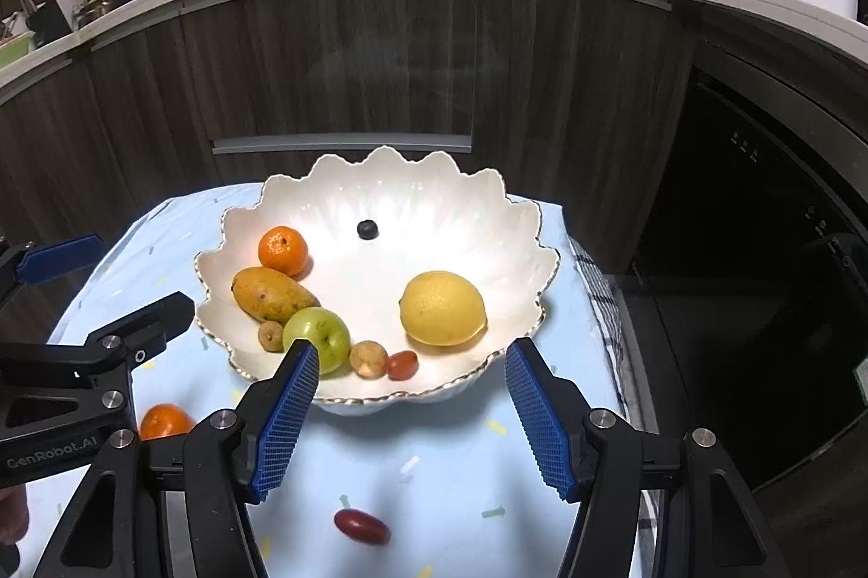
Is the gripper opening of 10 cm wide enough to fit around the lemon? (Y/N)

Y

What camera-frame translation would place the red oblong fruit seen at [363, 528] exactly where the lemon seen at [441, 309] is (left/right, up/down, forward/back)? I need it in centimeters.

right: 4.7 cm; up: 11.9 cm; forward: 7.8 cm

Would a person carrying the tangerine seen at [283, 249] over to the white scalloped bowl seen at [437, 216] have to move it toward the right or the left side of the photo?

right

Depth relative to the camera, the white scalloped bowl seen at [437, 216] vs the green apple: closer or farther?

farther

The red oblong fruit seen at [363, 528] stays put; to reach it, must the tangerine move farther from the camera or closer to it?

closer

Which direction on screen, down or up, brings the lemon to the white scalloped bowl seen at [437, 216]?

up

